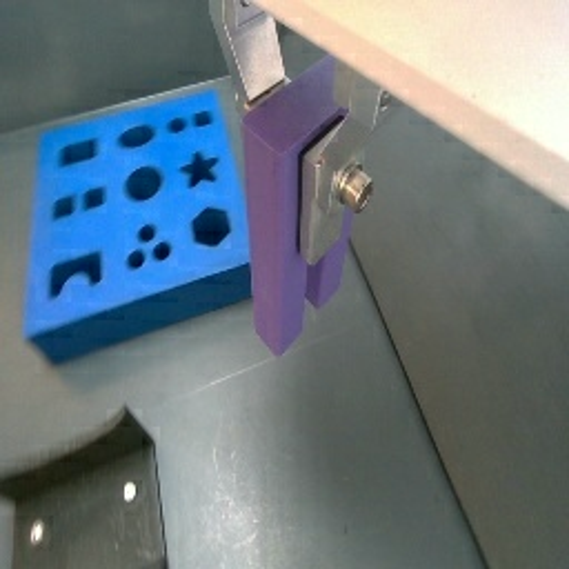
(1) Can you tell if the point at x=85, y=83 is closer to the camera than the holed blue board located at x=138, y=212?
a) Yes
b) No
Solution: b
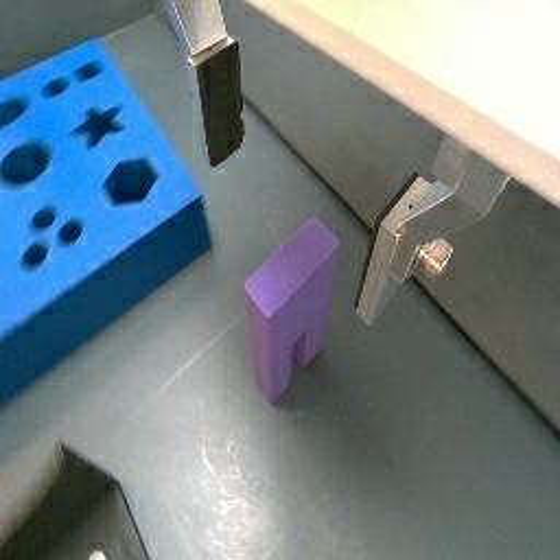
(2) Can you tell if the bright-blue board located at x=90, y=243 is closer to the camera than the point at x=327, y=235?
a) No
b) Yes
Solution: a
